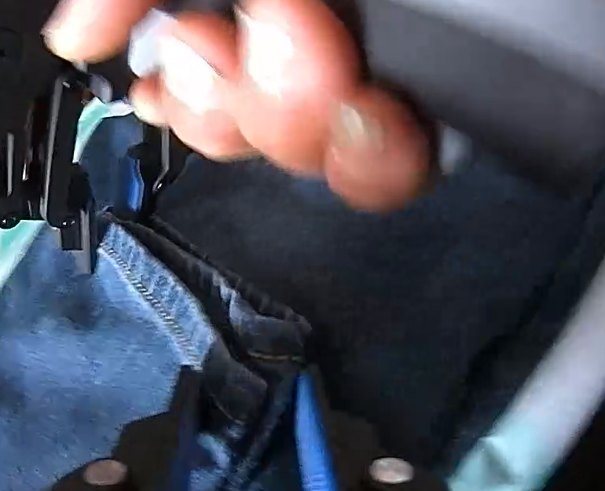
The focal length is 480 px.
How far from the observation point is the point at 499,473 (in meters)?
0.104

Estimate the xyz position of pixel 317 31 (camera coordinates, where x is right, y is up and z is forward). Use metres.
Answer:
(0.003, 0.031, 0.065)

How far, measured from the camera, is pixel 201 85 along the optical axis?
0.082m

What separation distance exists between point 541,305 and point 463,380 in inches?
1.28

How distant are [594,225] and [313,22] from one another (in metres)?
0.120

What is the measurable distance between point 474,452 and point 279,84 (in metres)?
0.097

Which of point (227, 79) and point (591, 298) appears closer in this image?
point (227, 79)

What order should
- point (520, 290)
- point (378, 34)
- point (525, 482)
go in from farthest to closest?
point (520, 290) → point (525, 482) → point (378, 34)

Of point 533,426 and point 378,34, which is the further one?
point 533,426

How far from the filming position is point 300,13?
6.5 cm

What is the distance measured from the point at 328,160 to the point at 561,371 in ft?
0.282

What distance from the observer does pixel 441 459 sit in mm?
111

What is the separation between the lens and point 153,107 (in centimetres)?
10.1

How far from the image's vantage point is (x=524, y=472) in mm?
102

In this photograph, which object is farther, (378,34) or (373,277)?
(373,277)

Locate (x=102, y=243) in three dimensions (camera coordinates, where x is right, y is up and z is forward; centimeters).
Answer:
(-7.8, 0.1, 17.9)

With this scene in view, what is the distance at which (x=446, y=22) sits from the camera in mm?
57

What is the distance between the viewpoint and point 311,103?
71 mm

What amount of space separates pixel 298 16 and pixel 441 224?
0.108m

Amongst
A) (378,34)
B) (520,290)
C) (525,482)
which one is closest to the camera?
(378,34)

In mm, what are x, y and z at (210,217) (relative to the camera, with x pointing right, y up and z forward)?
(-37, 11, 190)

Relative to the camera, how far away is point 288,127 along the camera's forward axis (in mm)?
75
